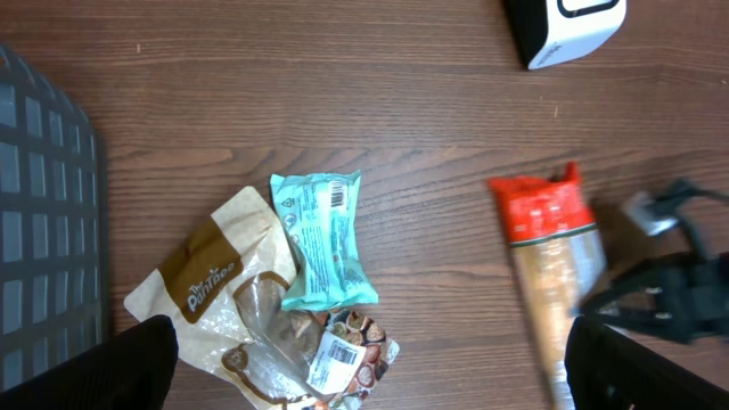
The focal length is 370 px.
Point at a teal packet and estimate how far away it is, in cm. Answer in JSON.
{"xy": [314, 198], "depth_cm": 33.7}
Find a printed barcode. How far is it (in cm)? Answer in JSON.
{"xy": [343, 354], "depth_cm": 31.0}
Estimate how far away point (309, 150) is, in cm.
36.3
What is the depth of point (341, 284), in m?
0.322
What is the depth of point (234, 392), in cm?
33.7
